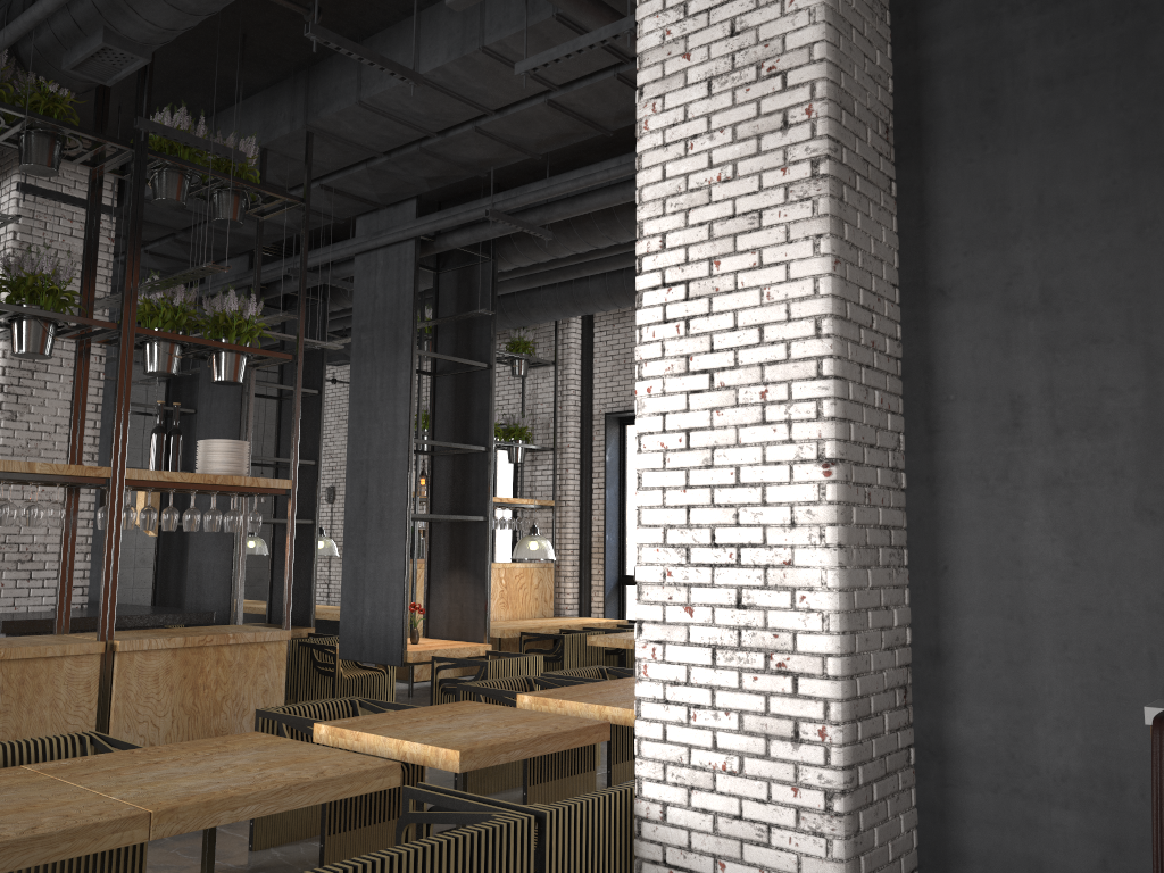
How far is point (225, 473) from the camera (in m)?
6.737
